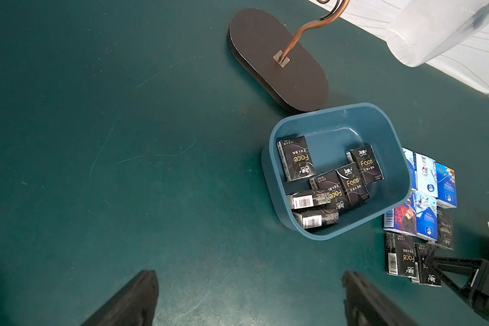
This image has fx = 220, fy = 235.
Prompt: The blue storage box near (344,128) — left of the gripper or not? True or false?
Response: false

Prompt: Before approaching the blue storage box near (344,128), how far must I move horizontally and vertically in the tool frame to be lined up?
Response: right by 17.3 centimetres, down by 3.7 centimetres

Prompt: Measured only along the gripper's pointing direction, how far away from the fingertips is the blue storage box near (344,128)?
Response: 32.3 centimetres

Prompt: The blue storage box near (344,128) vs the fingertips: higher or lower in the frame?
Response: higher

